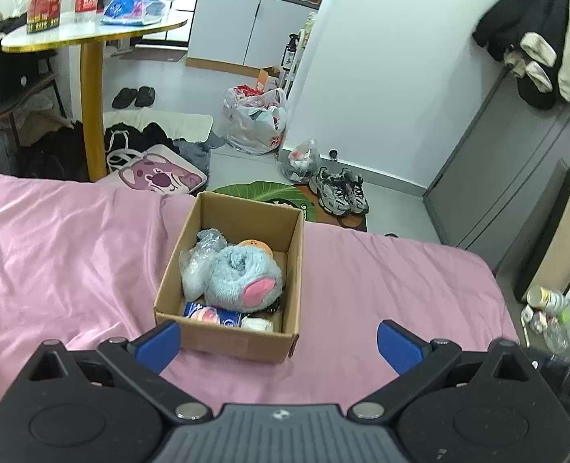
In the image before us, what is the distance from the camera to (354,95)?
1.275 metres

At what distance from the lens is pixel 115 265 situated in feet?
1.279

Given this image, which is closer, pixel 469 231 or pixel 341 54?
pixel 341 54

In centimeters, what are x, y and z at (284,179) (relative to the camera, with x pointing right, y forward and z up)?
(-0.4, 140.5, 24.5)

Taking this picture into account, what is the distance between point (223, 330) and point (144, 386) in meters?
0.227

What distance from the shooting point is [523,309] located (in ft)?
2.077

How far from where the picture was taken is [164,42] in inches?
92.50

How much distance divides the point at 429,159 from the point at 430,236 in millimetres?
430

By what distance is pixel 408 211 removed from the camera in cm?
155.7

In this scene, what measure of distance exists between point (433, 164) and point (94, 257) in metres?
1.664

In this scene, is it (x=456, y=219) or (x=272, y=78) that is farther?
(x=272, y=78)

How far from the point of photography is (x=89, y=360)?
73mm

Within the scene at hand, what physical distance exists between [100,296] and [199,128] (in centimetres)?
132.3

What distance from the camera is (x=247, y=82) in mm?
2161

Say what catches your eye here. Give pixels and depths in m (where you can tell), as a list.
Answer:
- blue packet [212,317]
- blue plush [243,278]: 0.341 m
- cardboard box [226,337]: 0.293 m

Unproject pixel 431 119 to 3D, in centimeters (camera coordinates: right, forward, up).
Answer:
(74.2, 133.7, 58.1)

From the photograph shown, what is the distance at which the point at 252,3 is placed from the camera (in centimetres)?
180.3

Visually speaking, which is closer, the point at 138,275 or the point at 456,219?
the point at 138,275
